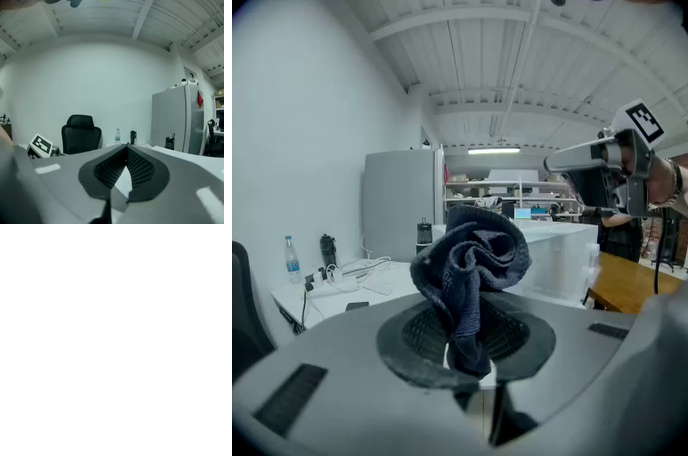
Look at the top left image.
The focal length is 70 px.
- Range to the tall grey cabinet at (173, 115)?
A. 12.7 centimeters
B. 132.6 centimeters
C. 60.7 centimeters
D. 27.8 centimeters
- C
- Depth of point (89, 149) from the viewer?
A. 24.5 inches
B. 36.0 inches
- B
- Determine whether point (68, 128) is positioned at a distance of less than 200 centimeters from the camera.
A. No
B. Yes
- B
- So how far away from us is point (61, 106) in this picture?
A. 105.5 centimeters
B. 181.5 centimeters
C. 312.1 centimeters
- A
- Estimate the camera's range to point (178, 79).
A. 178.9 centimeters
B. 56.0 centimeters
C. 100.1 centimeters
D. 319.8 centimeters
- C
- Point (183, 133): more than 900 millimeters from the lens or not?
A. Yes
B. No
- B
